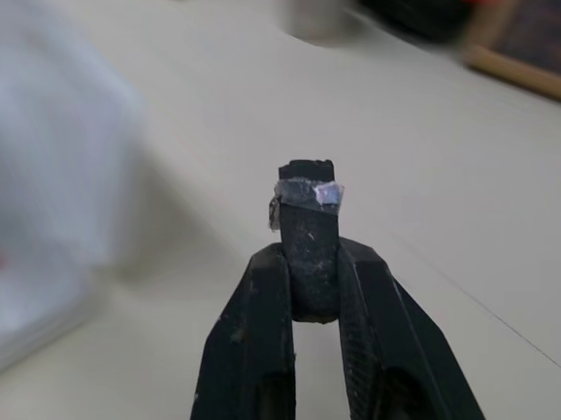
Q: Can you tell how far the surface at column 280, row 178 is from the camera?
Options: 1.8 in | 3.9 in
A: 3.9 in
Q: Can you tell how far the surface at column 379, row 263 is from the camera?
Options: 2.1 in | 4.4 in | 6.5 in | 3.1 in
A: 3.1 in
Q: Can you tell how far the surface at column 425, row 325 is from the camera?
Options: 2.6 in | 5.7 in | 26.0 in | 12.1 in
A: 2.6 in
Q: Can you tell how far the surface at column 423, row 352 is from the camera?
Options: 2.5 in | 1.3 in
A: 2.5 in
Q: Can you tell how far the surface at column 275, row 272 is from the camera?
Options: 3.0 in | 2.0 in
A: 3.0 in
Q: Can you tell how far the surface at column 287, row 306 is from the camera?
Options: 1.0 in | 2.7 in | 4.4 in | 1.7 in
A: 2.7 in
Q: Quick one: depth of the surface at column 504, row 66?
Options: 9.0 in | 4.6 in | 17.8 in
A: 17.8 in
